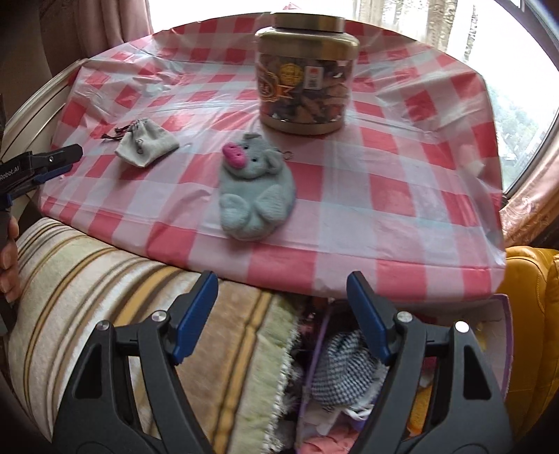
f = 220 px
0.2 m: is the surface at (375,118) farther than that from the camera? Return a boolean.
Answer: True
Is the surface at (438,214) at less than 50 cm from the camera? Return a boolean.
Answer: True
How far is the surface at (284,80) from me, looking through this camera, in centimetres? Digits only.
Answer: 21.6
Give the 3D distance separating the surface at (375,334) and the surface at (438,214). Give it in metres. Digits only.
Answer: 0.215
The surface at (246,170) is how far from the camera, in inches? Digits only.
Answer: 8.3
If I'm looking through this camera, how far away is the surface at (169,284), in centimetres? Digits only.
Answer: 14.9
